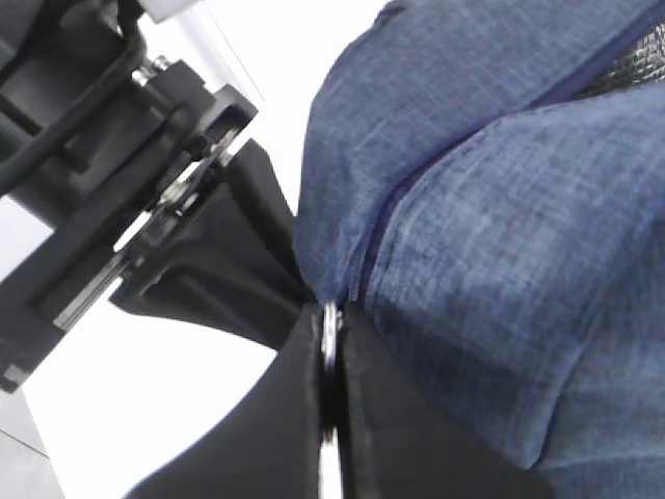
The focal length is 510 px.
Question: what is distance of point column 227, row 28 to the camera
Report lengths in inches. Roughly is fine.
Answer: 43

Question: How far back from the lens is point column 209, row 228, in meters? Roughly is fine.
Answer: 0.17

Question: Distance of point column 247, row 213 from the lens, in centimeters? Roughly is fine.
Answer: 17

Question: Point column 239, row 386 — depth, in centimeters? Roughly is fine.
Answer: 40

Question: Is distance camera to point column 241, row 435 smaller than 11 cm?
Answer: Yes

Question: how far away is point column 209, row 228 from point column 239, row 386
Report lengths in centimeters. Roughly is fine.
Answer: 27

